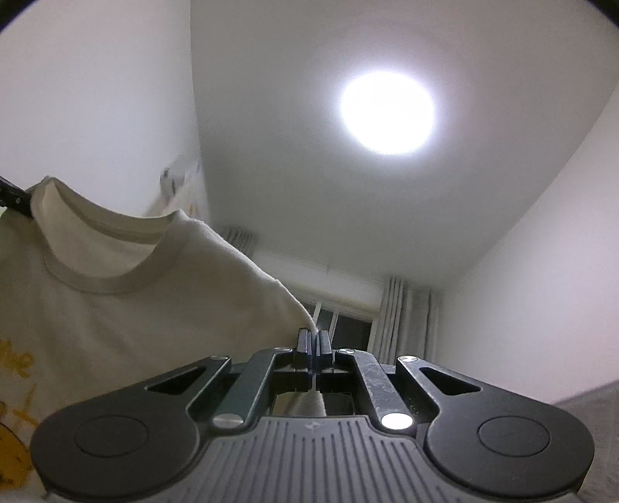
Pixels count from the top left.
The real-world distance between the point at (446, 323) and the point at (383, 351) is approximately 78 centimetres.
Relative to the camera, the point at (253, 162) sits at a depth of 222 centimetres.
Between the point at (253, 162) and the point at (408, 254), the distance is 170 centimetres.
